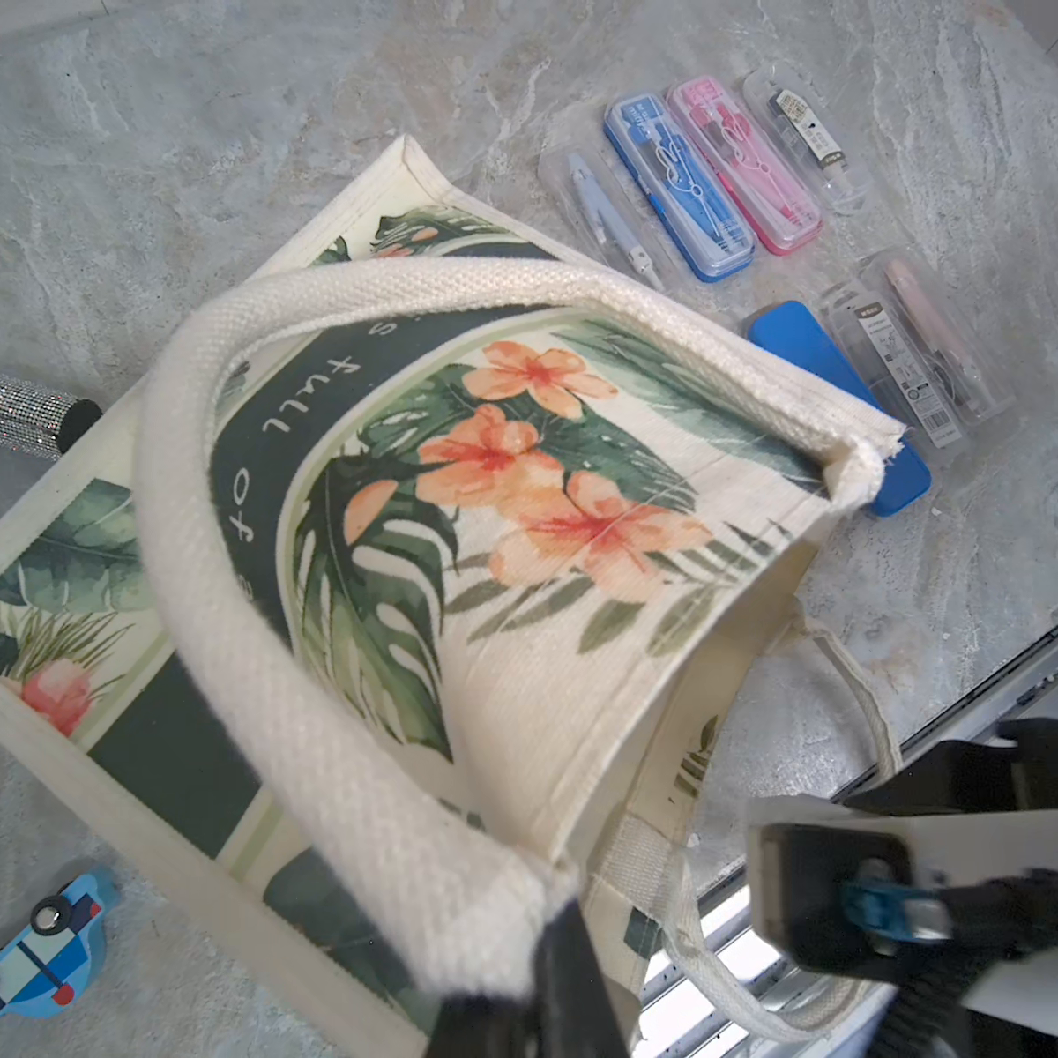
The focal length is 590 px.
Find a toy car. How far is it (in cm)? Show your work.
Position in the image: (32, 979)
Opposite edges: (12, 942), (70, 1003)
Apparent size = √((70 − 12)² + (1003 − 942)²) = 84 px
Real size ≈ 3.8 cm
Depth = focal length × real size / apparent size = 590 × 3.8 / 84 = 26.7 cm
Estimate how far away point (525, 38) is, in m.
0.47
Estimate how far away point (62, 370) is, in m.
0.36
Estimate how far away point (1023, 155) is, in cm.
51.4
